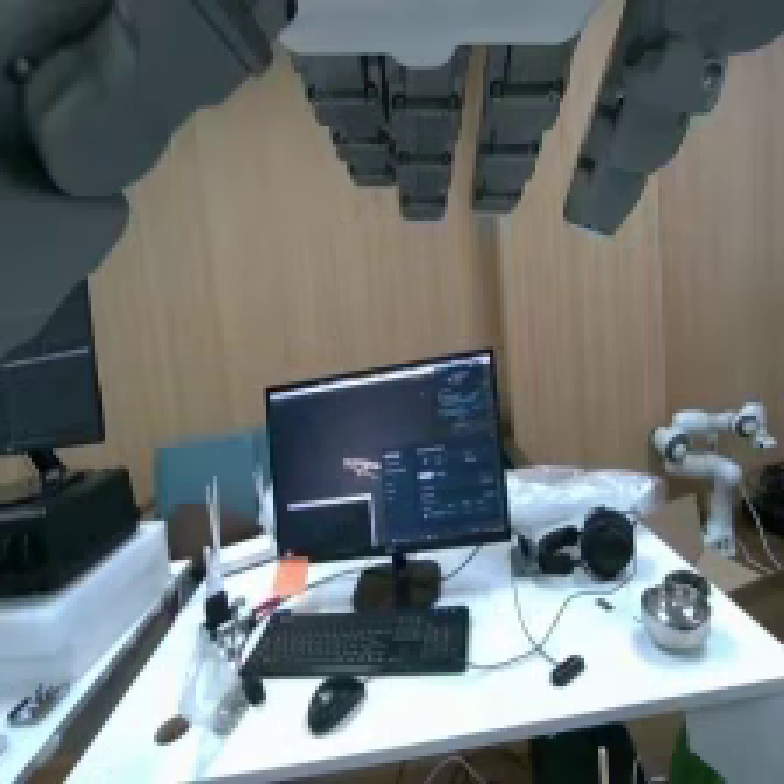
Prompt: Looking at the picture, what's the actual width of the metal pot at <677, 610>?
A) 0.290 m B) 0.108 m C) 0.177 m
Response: B)

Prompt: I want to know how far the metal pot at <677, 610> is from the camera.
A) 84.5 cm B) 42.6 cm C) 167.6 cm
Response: A)

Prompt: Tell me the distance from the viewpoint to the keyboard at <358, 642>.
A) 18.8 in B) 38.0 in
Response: B)

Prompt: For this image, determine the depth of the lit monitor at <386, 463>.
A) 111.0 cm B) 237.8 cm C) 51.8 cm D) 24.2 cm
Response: A)

